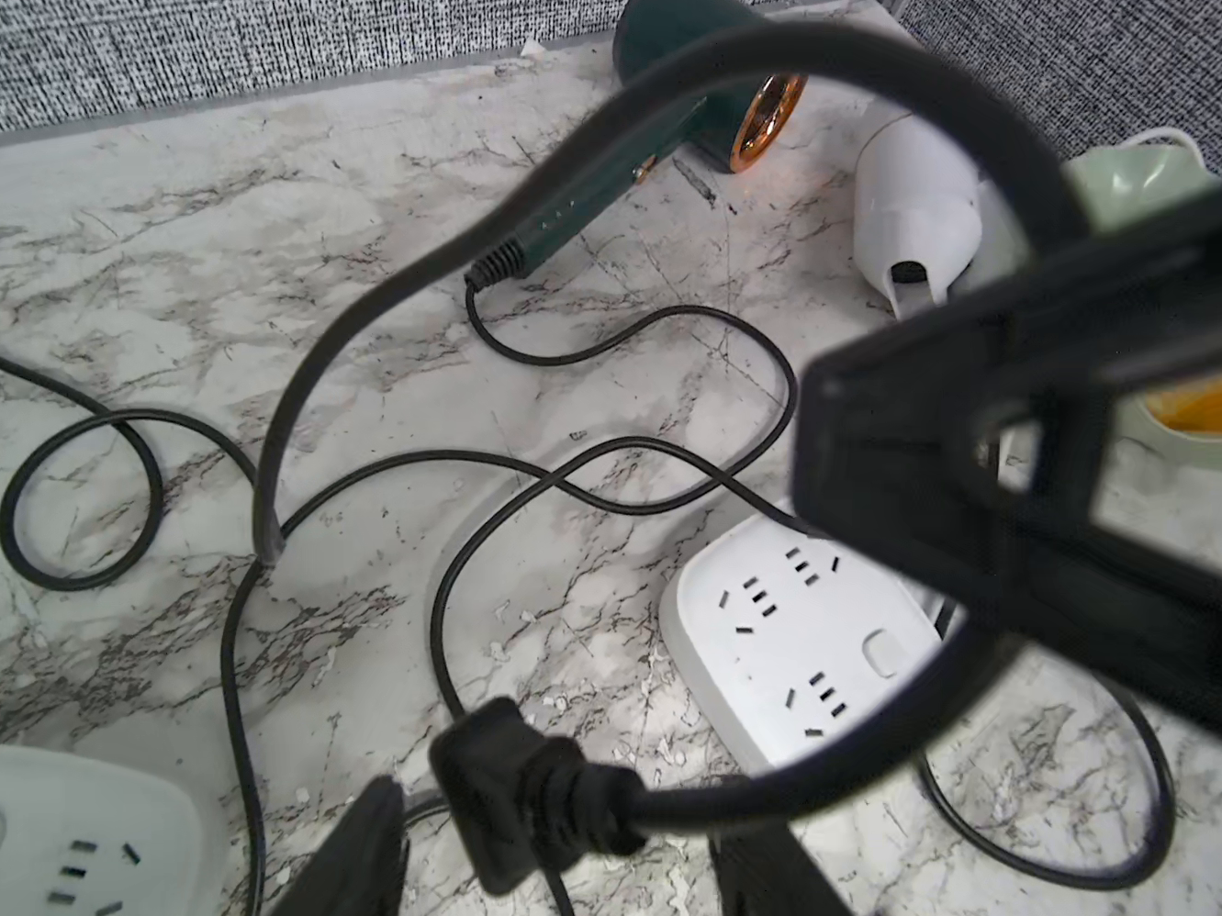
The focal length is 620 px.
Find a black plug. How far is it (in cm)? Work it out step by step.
Pixel: (539, 804)
Edges: (505, 698), (573, 863)
Size in the image = sqrt((573 - 505)^2 + (863 - 698)^2) = 178 px
True size ≈ 2.5 cm
Depth = focal length * true size / size in the image = 620 * 2.5 / 178 = 8.7 cm
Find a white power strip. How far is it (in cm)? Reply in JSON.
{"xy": [796, 629], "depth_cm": 24.5}
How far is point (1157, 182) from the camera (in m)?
0.38
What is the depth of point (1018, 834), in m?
0.25
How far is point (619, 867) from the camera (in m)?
0.23
